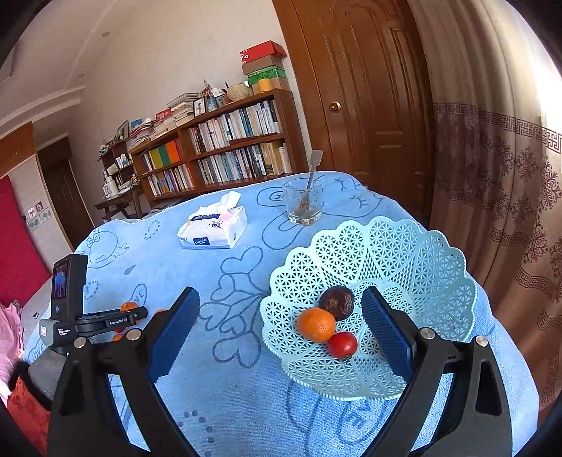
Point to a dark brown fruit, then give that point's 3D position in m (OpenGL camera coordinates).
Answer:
(337, 302), at (0.062, -0.076, -0.212)

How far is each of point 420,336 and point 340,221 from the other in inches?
12.84

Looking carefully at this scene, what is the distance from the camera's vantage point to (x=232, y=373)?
0.630 feet

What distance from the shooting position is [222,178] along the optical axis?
1520 millimetres

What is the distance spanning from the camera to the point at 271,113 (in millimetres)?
1135

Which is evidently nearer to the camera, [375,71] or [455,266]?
[455,266]

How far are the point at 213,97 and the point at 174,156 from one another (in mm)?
676

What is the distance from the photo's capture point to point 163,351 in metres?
0.069

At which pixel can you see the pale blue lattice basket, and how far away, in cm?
(404, 253), 23.4 cm

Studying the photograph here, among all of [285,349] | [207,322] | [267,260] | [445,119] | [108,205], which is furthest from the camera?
[108,205]

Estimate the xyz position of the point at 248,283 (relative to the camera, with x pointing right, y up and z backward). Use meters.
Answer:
(-0.044, -0.077, -0.306)

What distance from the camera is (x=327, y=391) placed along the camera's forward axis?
0.405ft

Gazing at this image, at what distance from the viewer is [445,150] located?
75.0cm

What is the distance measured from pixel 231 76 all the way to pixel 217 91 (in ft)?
0.613

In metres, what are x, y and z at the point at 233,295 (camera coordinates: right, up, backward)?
(-0.065, -0.092, -0.294)

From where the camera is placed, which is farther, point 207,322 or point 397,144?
point 397,144

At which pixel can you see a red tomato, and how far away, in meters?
(342, 343), 0.175 meters

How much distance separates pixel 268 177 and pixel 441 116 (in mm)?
1077

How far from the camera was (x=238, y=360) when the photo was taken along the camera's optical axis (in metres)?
0.205

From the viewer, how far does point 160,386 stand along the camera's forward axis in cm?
17.9
